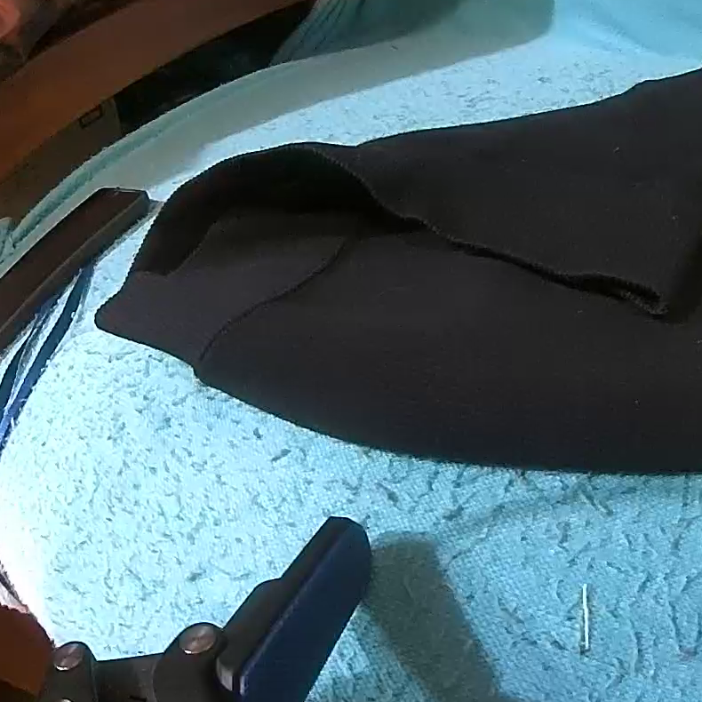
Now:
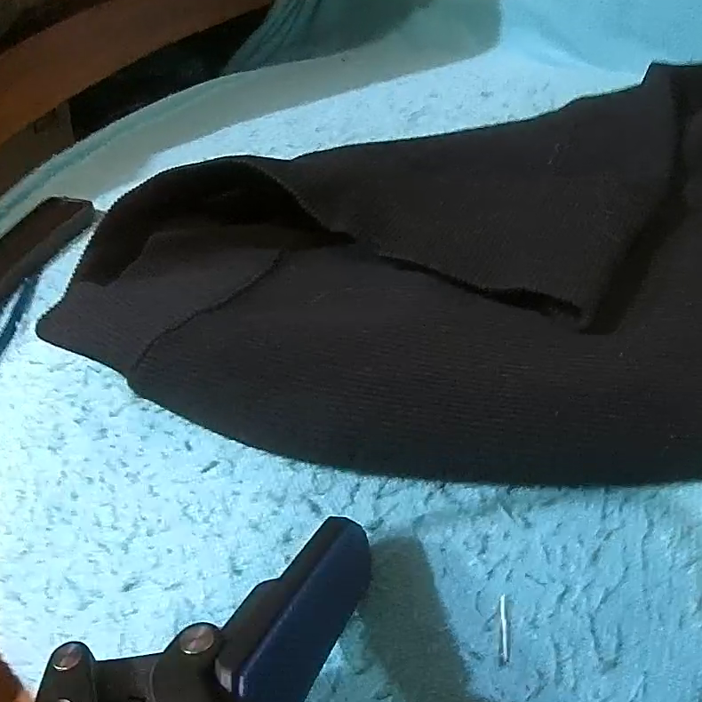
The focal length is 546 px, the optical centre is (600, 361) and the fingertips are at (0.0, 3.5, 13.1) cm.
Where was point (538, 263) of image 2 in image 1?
[612, 249]
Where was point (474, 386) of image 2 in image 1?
[553, 374]
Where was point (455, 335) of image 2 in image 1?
[532, 322]
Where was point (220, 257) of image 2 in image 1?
[285, 245]
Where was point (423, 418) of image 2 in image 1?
[503, 406]
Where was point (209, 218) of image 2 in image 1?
[273, 206]
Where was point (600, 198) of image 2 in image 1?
[670, 184]
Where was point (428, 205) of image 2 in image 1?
[499, 193]
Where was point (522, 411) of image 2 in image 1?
[603, 400]
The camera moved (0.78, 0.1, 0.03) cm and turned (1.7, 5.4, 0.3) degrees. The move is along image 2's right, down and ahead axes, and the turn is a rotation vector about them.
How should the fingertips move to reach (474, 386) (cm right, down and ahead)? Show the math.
In image 1: (553, 374)
Lens distortion: too large to triangulate
Depth by eye ≈ 14.4 cm
Right of the camera = (x − centre x) × depth ÷ focal length = (474 − 600) × 14.4 ÷ 546 = -3.3 cm
Down from the camera = (y − centre y) × depth ÷ focal length = (386 − 361) × 14.4 ÷ 546 = 0.7 cm
Offset = (right, down, depth) − fingertips = (-3.3, 0.7, 14.4) − (0.0, 3.5, 13.1) = (-3.3, -2.8, 1.3) cm
If I closed now, would that point be between the fingertips? no
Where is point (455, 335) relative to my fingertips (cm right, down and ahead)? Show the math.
In image 1: (532, 322)
Lens distortion: too large to triangulate
Depth by eye ≈ 15.5 cm
Right of the camera = (x − centre x) × depth ÷ focal length = (455 − 600) × 15.5 ÷ 546 = -4.1 cm
Down from the camera = (y − centre y) × depth ÷ focal length = (335 − 361) × 15.5 ÷ 546 = -0.7 cm
Offset = (right, down, depth) − fingertips = (-4.1, -0.7, 15.5) − (0.0, 3.5, 13.1) = (-4.1, -4.2, 2.4) cm
If I closed now, would that point be between the fingertips? no
